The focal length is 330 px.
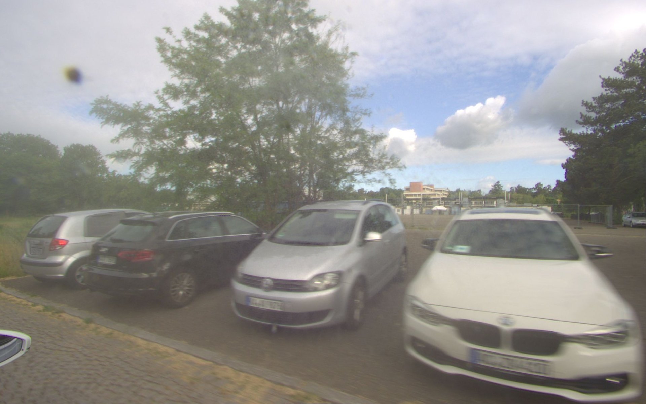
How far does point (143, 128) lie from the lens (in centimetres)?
1061

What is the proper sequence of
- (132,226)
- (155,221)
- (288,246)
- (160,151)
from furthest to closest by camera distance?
(160,151) → (132,226) → (155,221) → (288,246)

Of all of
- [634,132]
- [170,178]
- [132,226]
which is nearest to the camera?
[132,226]

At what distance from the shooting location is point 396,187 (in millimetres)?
16112

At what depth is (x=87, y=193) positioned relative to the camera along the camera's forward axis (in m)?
50.0

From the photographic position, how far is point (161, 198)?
33.0ft

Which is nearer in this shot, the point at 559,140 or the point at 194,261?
the point at 194,261

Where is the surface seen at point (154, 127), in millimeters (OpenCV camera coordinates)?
(-5770, -2648, 11276)

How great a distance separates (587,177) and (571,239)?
40.1 meters

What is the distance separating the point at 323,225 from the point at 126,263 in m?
3.22

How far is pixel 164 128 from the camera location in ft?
36.9

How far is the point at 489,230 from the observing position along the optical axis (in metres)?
5.69

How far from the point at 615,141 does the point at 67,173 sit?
235ft

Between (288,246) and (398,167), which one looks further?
(398,167)

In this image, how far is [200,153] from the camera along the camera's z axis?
39.3 ft

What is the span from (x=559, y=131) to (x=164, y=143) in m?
44.7

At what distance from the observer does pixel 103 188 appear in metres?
51.9

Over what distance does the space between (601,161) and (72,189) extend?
73.0 meters

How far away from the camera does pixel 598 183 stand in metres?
34.4

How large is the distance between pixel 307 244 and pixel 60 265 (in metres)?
4.89

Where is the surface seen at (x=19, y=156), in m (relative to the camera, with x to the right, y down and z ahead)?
(-53.56, -8.70, 58.24)

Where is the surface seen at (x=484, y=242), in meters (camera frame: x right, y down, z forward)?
(2.31, 0.48, 4.73)

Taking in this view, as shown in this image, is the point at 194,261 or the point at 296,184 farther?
the point at 296,184
